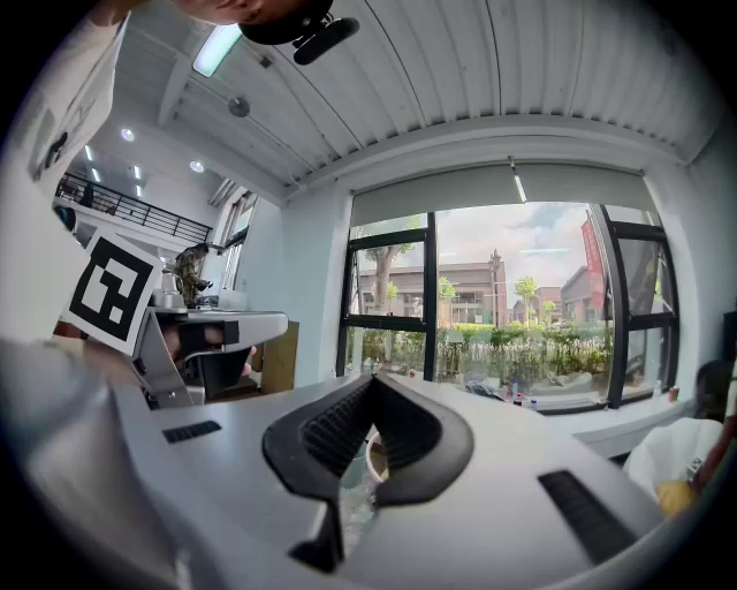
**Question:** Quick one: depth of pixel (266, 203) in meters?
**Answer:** 2.72

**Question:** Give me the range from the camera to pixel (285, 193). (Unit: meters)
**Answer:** 2.23

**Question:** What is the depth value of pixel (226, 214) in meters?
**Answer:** 4.67

